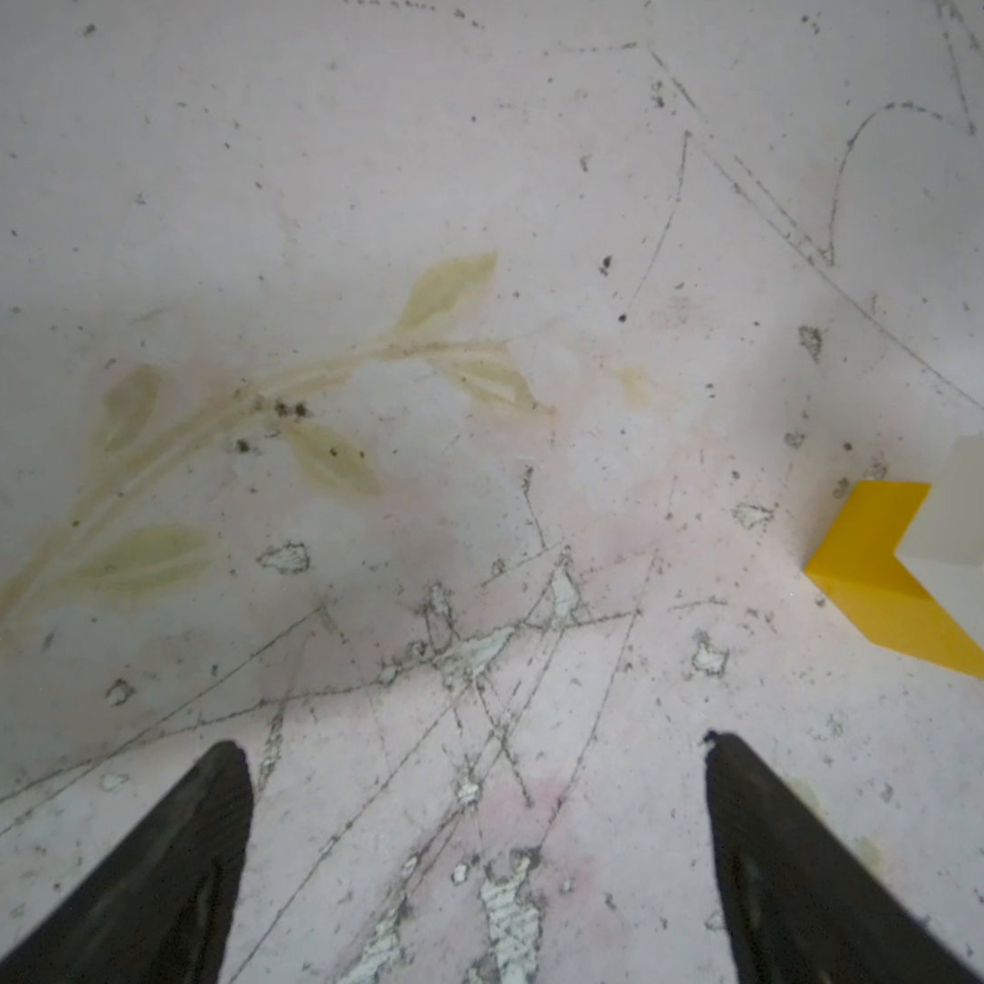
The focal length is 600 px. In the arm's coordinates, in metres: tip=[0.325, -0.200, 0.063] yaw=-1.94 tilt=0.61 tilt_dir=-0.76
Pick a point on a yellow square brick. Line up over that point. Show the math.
Yellow square brick: at (877, 581)
Spot straight below the gripper: (426, 683)
Gap right in the image ≈ 0.108 m
Gap up in the image ≈ 0.021 m
Image right, in the arm's axes = (cos(yaw), sin(yaw)) = (cos(-1.94), sin(-1.94)) = (-0.361, -0.933)
Image up, in the arm's axes = (-sin(yaw), cos(yaw)) = (0.933, -0.361)
Move = gap right * image right + gap up * image up = 0.108 * (-0.361, -0.933) + 0.021 * (0.933, -0.361) = (-0.019, -0.108) m
Target = tip + move = (0.325, -0.200) + (-0.019, -0.108) = (0.306, -0.308) m
Distance to move = sqrt((-0.019)^2 + (-0.108)^2) = 0.110 m
Lined up before moving (within 0.02 m)? 0.110 >= 0.02, so no
